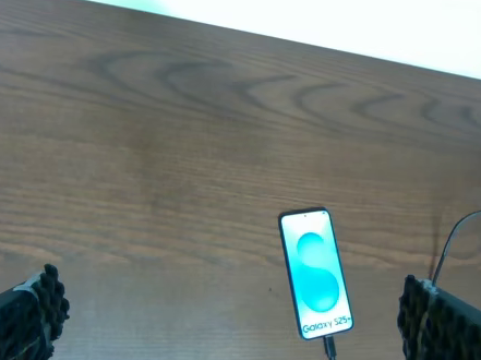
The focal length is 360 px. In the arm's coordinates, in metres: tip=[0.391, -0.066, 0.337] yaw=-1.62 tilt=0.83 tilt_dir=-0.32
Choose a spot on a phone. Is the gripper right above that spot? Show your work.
Phone: at (311, 249)
Going straight down, the gripper lands at: (148, 295)
Offset right in the picture ~ 0.205 m
Offset up in the picture ~ 0.061 m
Picture right, in the arm's axes = (cos(yaw), sin(yaw)) = (cos(-1.62), sin(-1.62)) = (-0.049, -0.999)
Picture up, in the arm's axes = (-sin(yaw), cos(yaw)) = (0.999, -0.049)
Move = offset right * picture right + offset up * picture up = 0.205 * (-0.049, -0.999) + 0.061 * (0.999, -0.049) = (0.051, -0.208) m
New position = tip + move = (0.391, -0.066) + (0.051, -0.208) = (0.442, -0.274) m
Distance to move = sqrt(0.051**2 + (-0.208)**2) = 0.214 m
Lined up (within 0.02 m)? 0.214 >= 0.02, so no
